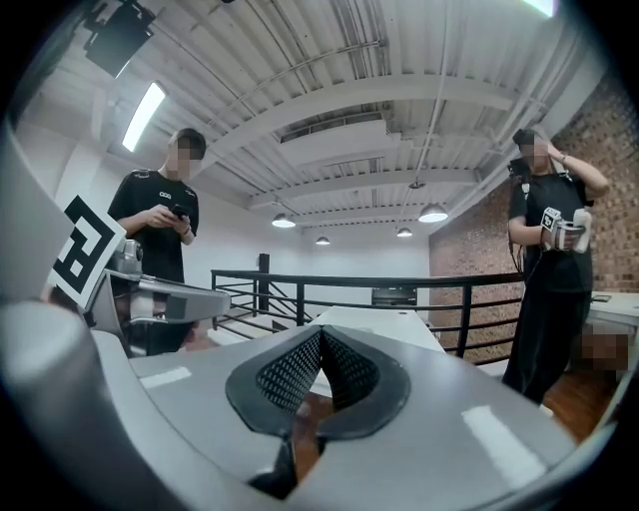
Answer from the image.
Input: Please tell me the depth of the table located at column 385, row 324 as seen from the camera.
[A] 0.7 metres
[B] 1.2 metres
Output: A
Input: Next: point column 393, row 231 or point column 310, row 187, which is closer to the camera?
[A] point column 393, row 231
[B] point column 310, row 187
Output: B
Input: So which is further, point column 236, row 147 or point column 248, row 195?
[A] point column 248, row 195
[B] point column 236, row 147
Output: A
